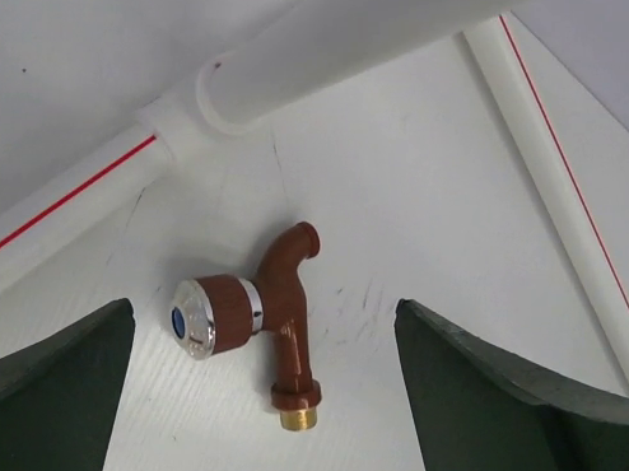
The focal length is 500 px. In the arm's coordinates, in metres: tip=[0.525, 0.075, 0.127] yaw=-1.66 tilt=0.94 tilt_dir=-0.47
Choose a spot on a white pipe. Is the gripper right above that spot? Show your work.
White pipe: at (499, 60)
Going straight down, the gripper lands at: (162, 279)
Offset right in the picture ≈ 0.212 m
Offset up in the picture ≈ 0.135 m
Picture right, in the arm's axes = (cos(yaw), sin(yaw)) = (cos(-1.66), sin(-1.66)) = (-0.089, -0.996)
Picture up, in the arm's axes = (-sin(yaw), cos(yaw)) = (0.996, -0.089)
Move = offset right × picture right + offset up × picture up = 0.212 × (-0.089, -0.996) + 0.135 × (0.996, -0.089) = (0.116, -0.223) m
New position = tip + move = (0.525, 0.075) + (0.116, -0.223) = (0.641, -0.148) m
Distance to move = √(0.116² + (-0.223)²) = 0.251 m
Lined up (within 0.02 m)? 0.251 ≥ 0.02, so no
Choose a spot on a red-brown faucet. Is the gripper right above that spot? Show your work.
Red-brown faucet: at (219, 309)
Going straight down, the gripper lands at: (162, 279)
Offset right in the picture ≈ 0.017 m
Offset up in the picture ≈ -0.012 m
Picture right, in the arm's axes = (cos(yaw), sin(yaw)) = (cos(-1.66), sin(-1.66)) = (-0.089, -0.996)
Picture up, in the arm's axes = (-sin(yaw), cos(yaw)) = (0.996, -0.089)
Move = offset right × picture right + offset up × picture up = 0.017 × (-0.089, -0.996) + (-0.012) × (0.996, -0.089) = (-0.013, -0.016) m
New position = tip + move = (0.525, 0.075) + (-0.013, -0.016) = (0.512, 0.059) m
Distance to move = √((-0.013)² + (-0.016)²) = 0.021 m
Lined up (within 0.02 m)? 0.021 ≥ 0.02, so no
